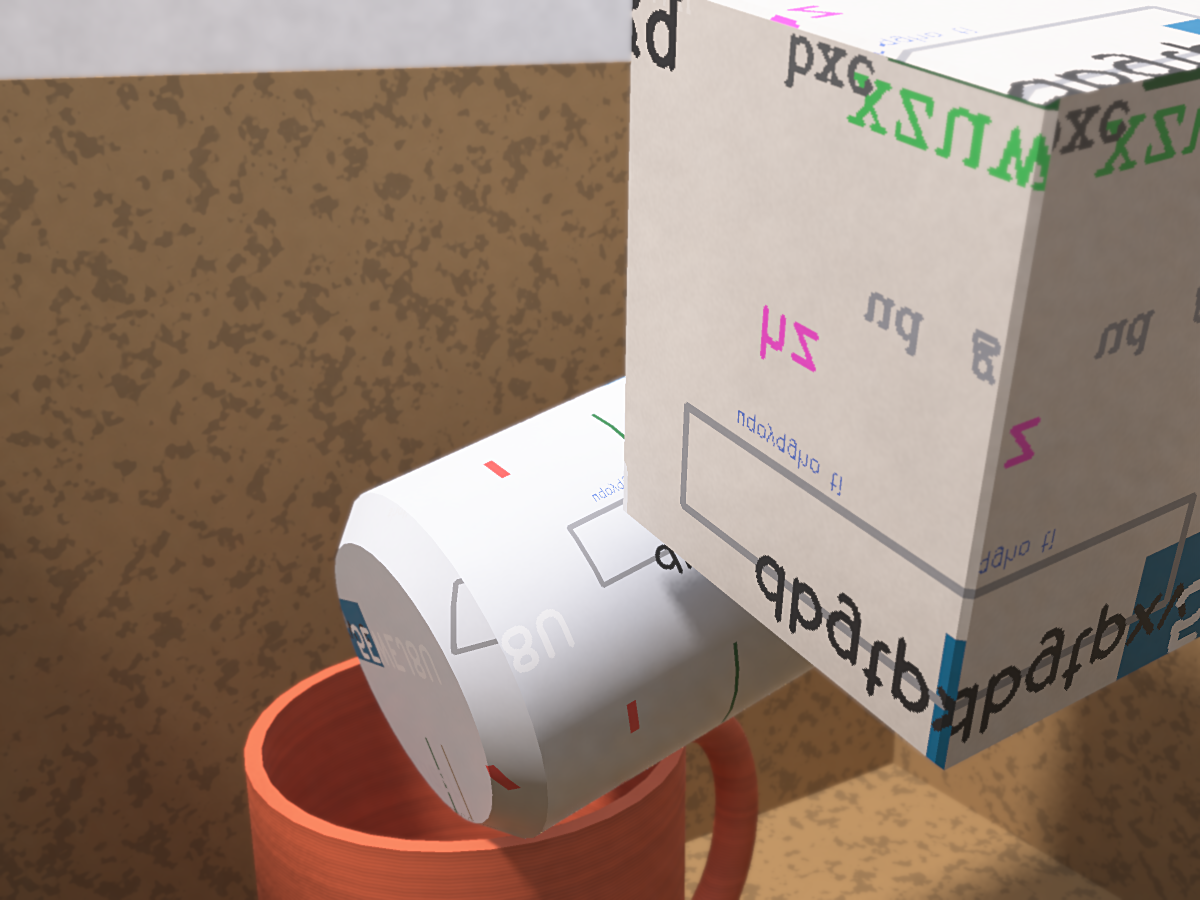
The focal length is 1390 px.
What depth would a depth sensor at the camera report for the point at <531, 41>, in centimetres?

233.9 cm

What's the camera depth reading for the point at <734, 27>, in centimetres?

15.0 cm

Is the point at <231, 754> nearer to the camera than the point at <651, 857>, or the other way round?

The point at <651, 857>

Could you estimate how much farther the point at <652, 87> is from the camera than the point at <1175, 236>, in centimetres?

3.0 cm

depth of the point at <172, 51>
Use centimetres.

241.7 cm

